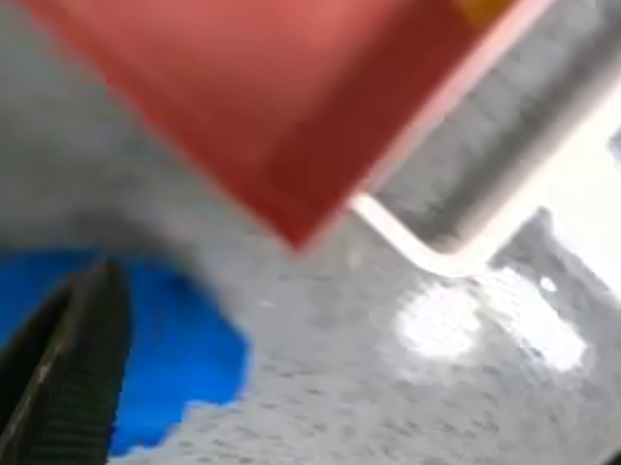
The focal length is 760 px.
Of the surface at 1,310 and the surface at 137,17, the surface at 1,310 is higher.
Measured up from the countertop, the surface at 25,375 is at 19.6 cm.
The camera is 28.6 cm above the countertop.
